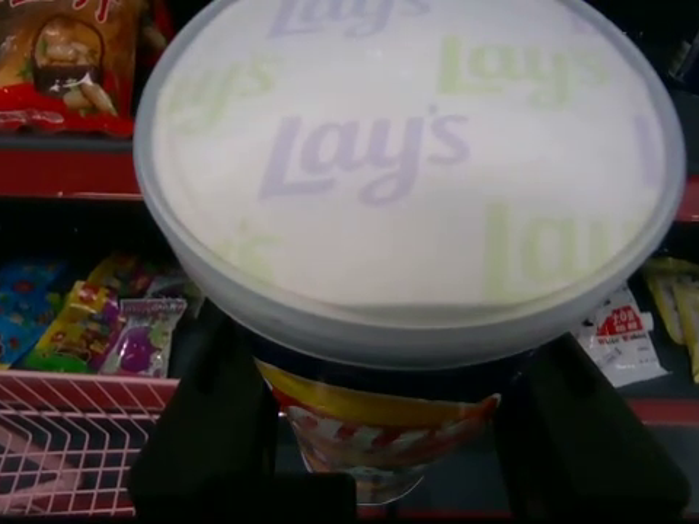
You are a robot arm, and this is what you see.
Operator: Pixel (91, 370) further away than pixel (698, 472)? True or false?
Robot: false
Operator: How far apart, point to point, are pixel (5, 163) and pixel (51, 66) in centimetres? Tell me briefly.
Robot: roughly 9.5 cm
Operator: How far away does pixel (5, 163) sit from the point where this was shot in centimetres? Answer in a sentence.
Robot: I'd estimate 40.7 cm.
Operator: Ranking pixel (34, 304) and pixel (31, 130) by distance from the camera, which comes out farther? Tell me briefly.
Robot: Pixel (34, 304), I'd say.
Operator: Depth to pixel (688, 67), please. [centimetres] Answer in a sentence.
Robot: That's 52.4 cm.
